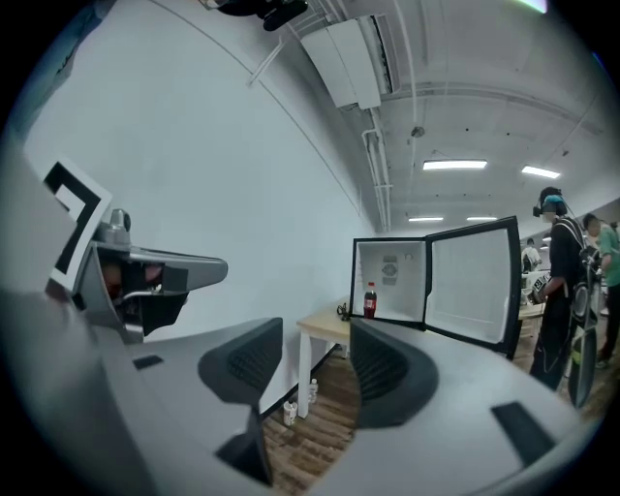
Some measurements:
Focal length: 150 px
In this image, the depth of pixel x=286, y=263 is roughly 891 millimetres.
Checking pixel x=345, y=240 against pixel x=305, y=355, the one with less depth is pixel x=305, y=355.
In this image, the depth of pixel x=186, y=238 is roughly 426 millimetres.
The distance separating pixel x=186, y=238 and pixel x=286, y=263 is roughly 563 millimetres.
